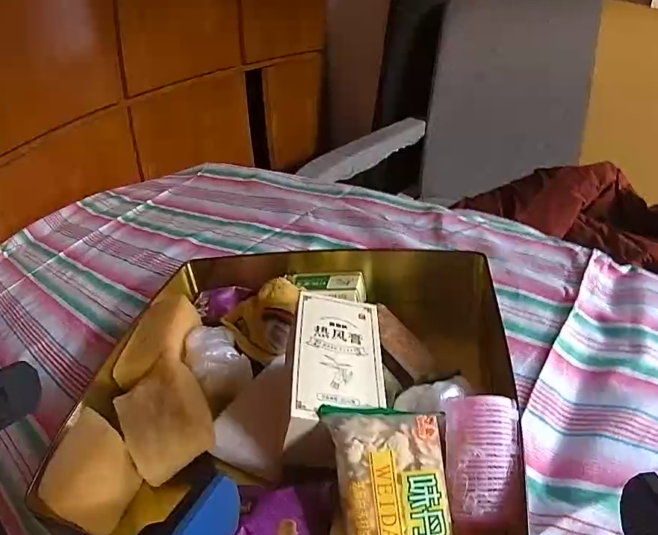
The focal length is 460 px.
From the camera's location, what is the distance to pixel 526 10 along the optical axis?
865 mm

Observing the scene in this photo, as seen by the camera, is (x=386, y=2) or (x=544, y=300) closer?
(x=544, y=300)

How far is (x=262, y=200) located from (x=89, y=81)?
0.564 m

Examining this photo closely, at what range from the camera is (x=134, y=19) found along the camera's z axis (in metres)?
0.874

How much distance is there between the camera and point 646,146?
76.2 cm

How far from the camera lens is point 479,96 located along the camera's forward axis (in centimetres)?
97.5

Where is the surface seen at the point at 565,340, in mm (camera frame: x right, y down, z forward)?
(187, 55, 328)

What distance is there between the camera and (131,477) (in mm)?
243

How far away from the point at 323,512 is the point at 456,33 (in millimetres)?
1076

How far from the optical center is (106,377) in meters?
0.301

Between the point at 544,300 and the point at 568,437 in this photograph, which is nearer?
the point at 568,437

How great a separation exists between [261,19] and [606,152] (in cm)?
97.7

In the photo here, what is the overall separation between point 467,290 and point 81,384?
35.3 cm

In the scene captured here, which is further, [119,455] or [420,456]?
[119,455]

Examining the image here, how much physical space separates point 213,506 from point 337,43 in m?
1.564

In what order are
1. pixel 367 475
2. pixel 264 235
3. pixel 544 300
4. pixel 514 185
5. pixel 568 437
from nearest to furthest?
pixel 367 475 → pixel 568 437 → pixel 544 300 → pixel 264 235 → pixel 514 185

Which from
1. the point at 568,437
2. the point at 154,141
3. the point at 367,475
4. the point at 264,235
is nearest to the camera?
the point at 367,475

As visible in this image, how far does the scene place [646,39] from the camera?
71.0 centimetres

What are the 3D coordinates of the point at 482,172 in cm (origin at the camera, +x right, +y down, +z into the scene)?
(34.8, -22.9, 102.0)

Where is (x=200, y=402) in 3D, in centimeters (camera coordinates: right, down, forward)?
(-8.3, 8.0, 27.1)

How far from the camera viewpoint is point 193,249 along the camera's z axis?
0.563 m

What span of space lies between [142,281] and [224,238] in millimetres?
118

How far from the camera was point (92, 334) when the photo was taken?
43.6 centimetres
